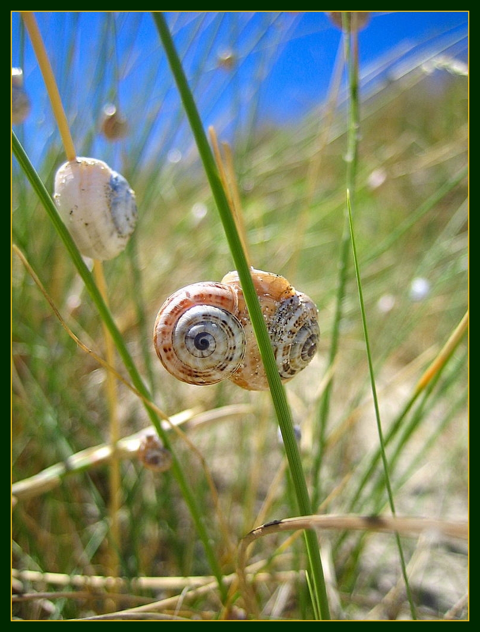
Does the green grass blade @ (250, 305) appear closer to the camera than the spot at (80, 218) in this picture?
yes

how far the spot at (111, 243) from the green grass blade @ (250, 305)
4.0cm

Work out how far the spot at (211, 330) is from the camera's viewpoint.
10.1cm

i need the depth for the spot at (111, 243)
11.8cm

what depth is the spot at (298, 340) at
11.1cm

